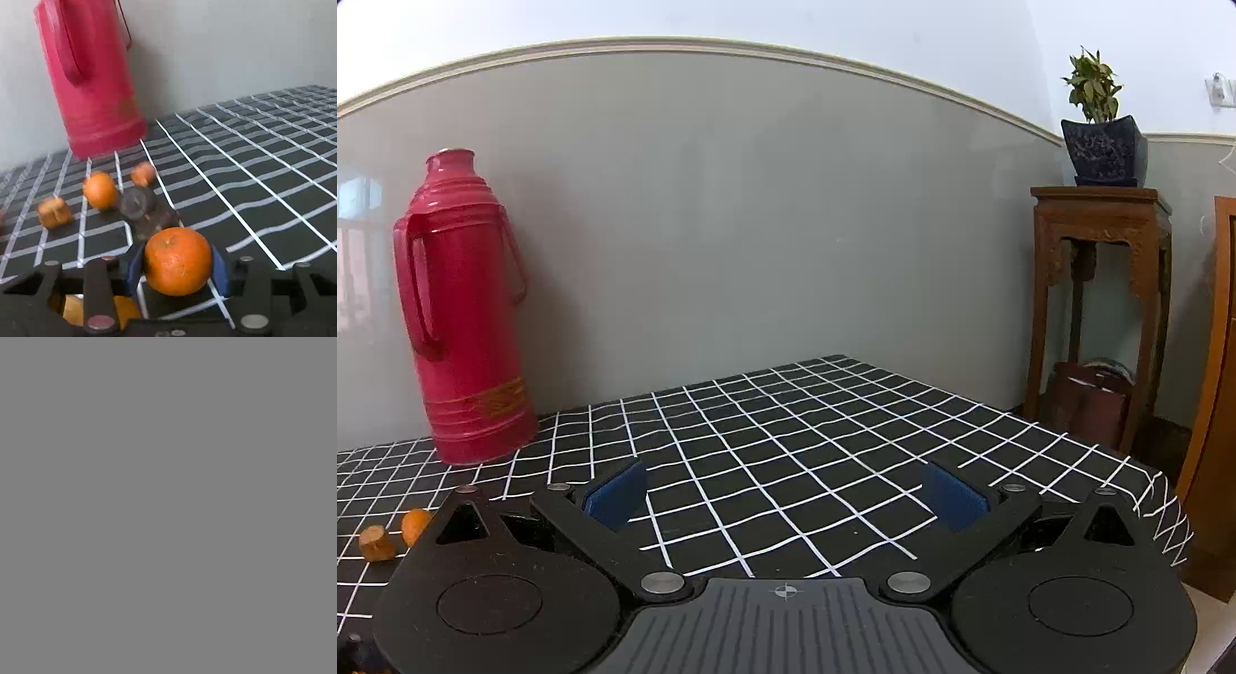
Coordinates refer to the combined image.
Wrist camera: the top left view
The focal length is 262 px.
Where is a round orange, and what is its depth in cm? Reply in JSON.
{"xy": [177, 260], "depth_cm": 12.1}
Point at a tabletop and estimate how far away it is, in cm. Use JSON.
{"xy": [308, 172], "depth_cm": 25.5}
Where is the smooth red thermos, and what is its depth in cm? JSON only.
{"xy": [87, 67], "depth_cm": 34.9}
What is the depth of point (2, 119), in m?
0.459
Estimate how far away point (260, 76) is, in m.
0.582
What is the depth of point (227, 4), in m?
0.491
